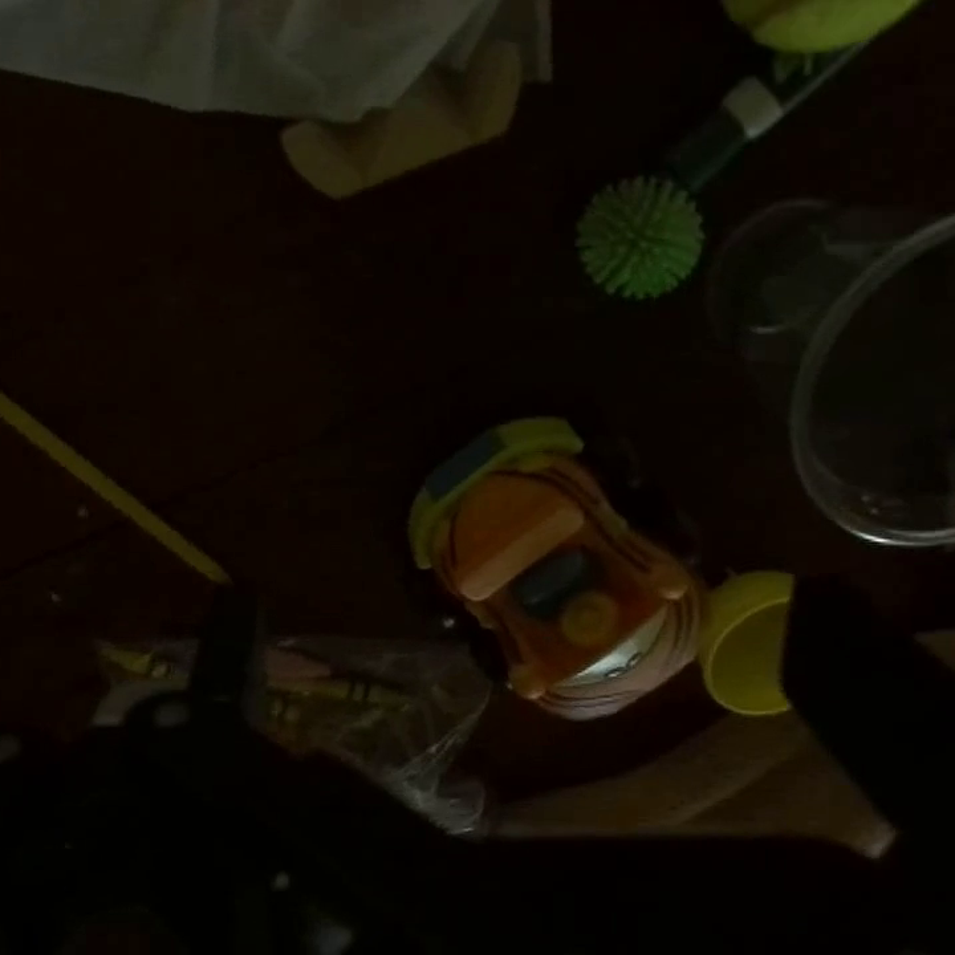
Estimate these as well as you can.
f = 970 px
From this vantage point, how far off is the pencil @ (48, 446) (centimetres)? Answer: 34.9 centimetres
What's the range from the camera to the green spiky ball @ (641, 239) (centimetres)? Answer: 31.1 centimetres
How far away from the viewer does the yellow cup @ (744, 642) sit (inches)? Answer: 15.1 inches
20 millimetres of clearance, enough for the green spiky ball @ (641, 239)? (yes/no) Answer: no
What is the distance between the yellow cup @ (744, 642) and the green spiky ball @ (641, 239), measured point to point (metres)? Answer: 0.170 metres
